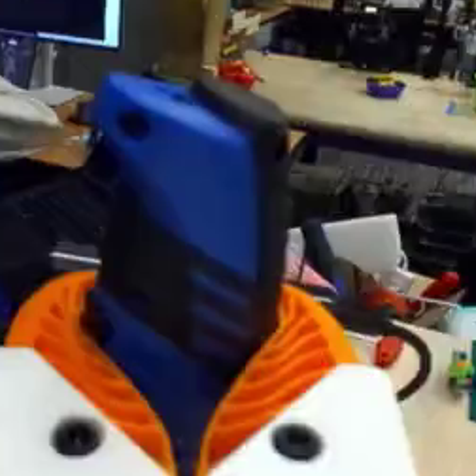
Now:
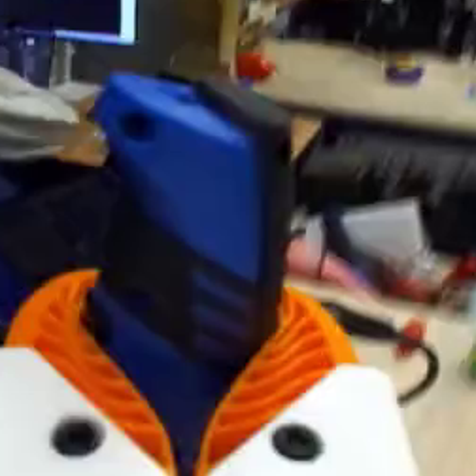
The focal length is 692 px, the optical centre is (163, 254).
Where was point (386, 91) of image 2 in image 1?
[366, 105]
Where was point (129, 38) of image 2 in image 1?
[113, 43]
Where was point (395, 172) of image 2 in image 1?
[374, 187]
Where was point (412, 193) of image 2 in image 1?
[390, 208]
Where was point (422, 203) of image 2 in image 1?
[399, 218]
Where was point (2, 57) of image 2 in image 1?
out of view
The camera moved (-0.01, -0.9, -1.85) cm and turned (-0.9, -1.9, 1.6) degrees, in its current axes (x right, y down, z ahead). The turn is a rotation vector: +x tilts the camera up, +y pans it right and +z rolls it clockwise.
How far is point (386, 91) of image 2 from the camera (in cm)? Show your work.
In image 1: (366, 105)
Lens distortion: small
Corrected for the turn = (366, 105) rotated by (0.9, 1.9, -1.6) degrees = (387, 86)
Disparity in y = 86 - 91 = -5 px, too small to triangulate
Estimated depth: about 223.5 cm
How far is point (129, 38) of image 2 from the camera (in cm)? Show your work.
In image 1: (113, 43)
Lens distortion: small
Corrected for the turn = (113, 43) rotated by (0.9, 1.9, -1.6) degrees = (130, 33)
Disparity in y = 33 - 38 = -5 px, too small to triangulate
Estimated depth: about 182.4 cm
